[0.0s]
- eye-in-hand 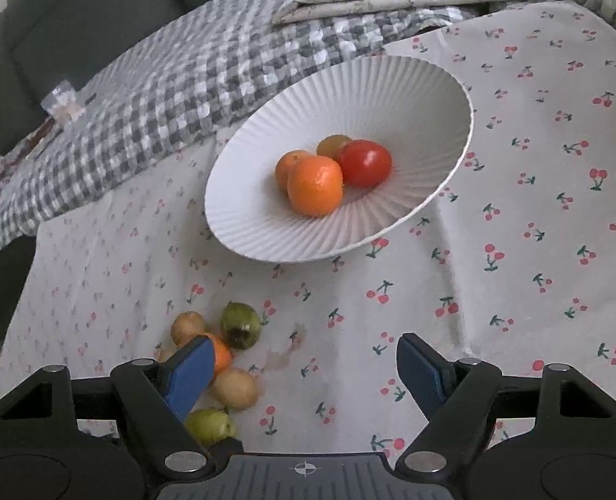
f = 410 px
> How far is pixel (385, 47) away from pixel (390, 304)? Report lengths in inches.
Around 10.3 inches, point to point.
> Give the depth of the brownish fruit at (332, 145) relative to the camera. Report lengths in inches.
About 12.3 inches from the camera.
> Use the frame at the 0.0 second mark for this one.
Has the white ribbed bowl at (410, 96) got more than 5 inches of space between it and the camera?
yes
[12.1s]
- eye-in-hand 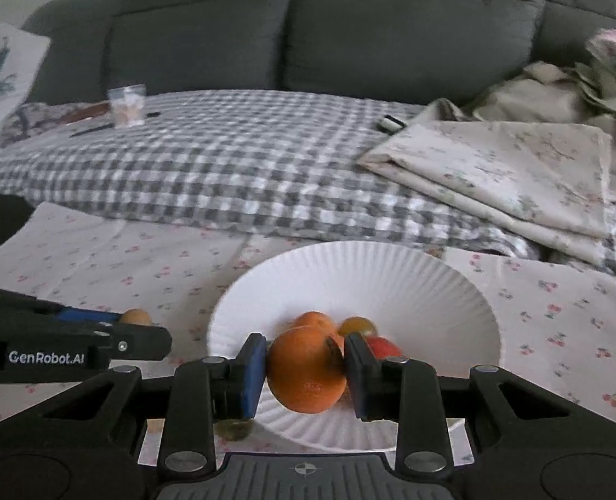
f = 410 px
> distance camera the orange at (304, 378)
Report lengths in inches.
5.1 inches or so.
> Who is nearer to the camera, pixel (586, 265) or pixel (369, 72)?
Pixel (586, 265), it seems.
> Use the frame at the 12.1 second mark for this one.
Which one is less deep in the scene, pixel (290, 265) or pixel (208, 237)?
That would be pixel (290, 265).
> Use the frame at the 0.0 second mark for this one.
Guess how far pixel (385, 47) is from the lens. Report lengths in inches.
The camera is 14.3 inches from pixel (385, 47).
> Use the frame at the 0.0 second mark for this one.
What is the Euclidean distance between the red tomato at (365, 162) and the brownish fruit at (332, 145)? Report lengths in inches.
They're about 1.8 inches apart.
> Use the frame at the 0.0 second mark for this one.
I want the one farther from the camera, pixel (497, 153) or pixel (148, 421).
Pixel (497, 153).
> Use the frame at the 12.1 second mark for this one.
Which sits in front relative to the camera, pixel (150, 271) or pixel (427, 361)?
Looks like pixel (427, 361).
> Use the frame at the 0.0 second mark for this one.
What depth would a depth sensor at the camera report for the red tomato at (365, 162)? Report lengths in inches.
It's 10.9 inches away.
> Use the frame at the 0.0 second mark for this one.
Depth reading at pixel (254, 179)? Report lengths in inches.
Roughly 13.4 inches.
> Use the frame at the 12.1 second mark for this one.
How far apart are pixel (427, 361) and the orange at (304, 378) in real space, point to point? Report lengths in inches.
It's about 7.5 inches.
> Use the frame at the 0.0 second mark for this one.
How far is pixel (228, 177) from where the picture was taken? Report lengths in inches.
It's 13.3 inches away.
